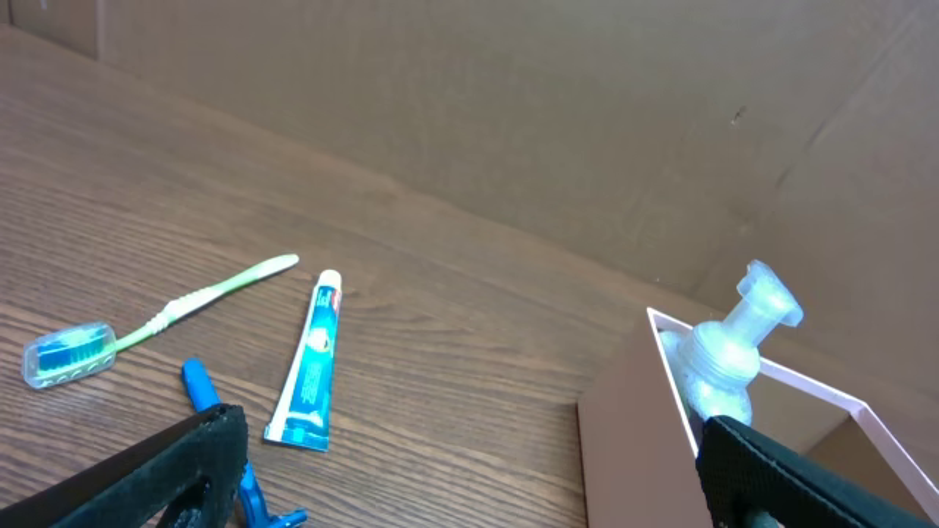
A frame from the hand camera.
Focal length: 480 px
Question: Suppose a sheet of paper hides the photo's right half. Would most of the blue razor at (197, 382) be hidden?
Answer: no

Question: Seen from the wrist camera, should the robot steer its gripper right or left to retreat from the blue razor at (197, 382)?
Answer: right

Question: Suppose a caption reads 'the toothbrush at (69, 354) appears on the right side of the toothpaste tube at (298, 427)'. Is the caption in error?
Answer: yes

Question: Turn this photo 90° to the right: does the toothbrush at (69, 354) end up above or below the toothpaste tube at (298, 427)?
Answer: above

